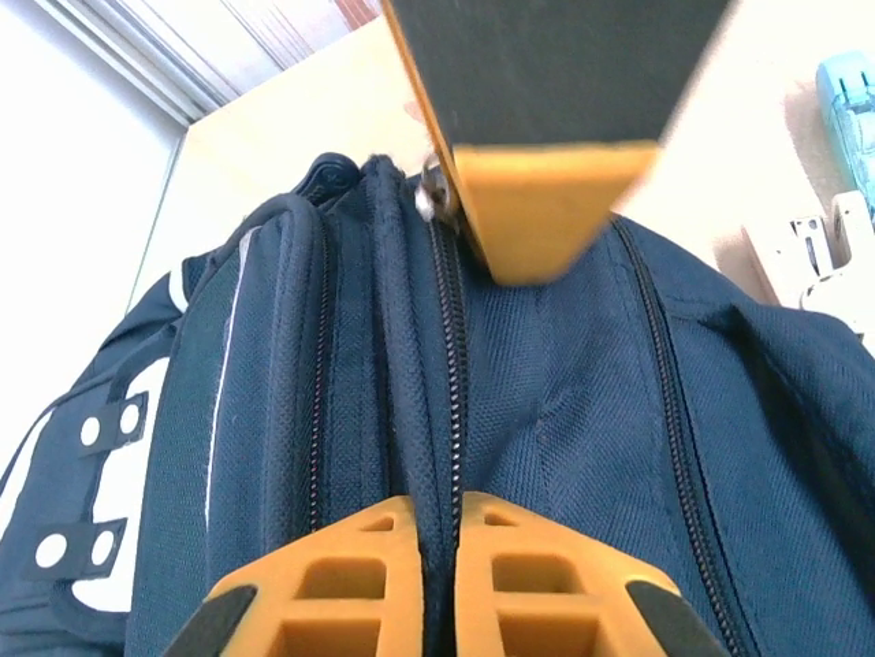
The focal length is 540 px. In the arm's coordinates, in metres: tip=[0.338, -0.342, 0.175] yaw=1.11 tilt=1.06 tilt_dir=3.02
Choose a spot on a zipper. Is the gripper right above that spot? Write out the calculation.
Zipper: at (447, 342)
Where the gripper would land: (637, 579)
Gap right in the picture ≈ 0.006 m (as if seen from straight overhead; perspective puts the point's pixel left of the landing spot)
Gap up in the picture ≈ 0.031 m
Picture right, in the arm's axes = (cos(yaw), sin(yaw)) = (cos(1.11), sin(1.11)) = (0.445, 0.896)
Picture up, in the arm's axes = (-sin(yaw), cos(yaw)) = (-0.896, 0.445)
Move = gap right × picture right + gap up × picture up = 0.006 × (0.445, 0.896) + 0.031 × (-0.896, 0.445) = (-0.025, 0.019) m
Goal = tip + move = (0.338, -0.342) + (-0.025, 0.019) = (0.313, -0.323) m
Length of the move = √((-0.025)² + 0.019²) = 0.031 m
Lined up (within 0.02 m)? 0.031 ≥ 0.02, so no
